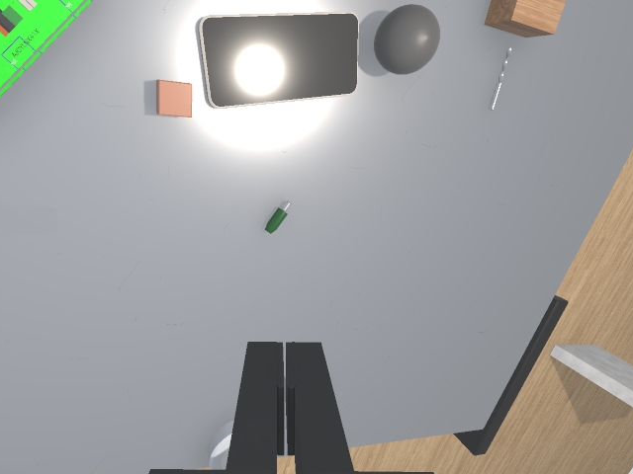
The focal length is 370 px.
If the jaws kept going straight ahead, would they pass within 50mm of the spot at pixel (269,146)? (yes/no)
No
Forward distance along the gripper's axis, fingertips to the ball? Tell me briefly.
233mm ahead.
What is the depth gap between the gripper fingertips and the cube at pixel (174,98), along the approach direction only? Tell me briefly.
196mm forward.
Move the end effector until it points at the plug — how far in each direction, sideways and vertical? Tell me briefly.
About 2mm to the left and 13mm up.
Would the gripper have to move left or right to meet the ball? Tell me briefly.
Right, judging by the image.
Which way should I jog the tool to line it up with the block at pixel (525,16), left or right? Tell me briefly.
Looks like right.
